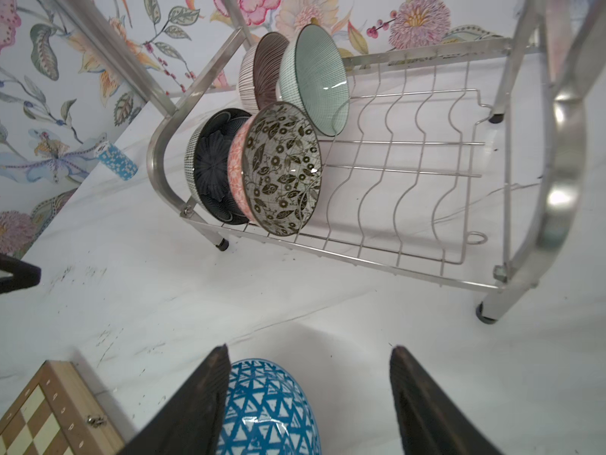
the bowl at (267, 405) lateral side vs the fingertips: left
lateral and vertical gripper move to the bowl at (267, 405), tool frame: left 0.024 meters, down 0.090 meters
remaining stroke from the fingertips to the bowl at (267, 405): 0.034 meters
